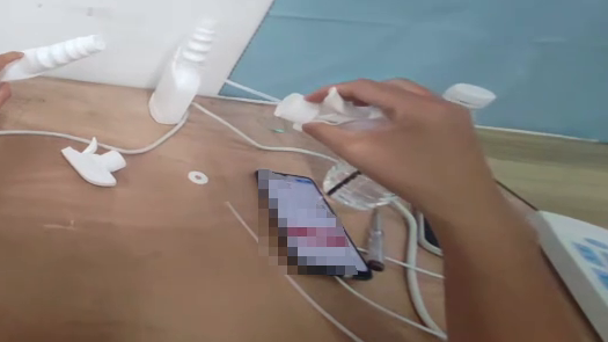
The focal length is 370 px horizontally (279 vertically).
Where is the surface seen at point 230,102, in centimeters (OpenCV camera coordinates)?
(-10.0, -15.2, 72.9)

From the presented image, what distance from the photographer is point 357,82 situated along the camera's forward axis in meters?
0.33

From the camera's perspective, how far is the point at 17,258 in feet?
1.05

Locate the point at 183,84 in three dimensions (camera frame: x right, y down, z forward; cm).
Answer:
(-13.3, -14.5, 51.9)

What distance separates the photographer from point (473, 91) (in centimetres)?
49.4

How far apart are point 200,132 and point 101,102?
0.550 ft

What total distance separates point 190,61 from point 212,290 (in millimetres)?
349

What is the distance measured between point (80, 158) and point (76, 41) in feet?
0.65

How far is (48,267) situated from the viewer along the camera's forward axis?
33.1 cm

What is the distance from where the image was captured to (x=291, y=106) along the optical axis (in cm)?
36.2

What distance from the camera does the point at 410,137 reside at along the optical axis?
12.17 inches

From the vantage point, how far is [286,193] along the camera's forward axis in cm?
55.4

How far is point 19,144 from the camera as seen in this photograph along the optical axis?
40.2 centimetres

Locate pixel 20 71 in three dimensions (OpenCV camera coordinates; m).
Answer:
(-0.282, -0.129, 0.333)

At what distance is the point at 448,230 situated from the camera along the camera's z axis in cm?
32.2

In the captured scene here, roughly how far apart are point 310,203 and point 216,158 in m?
0.12
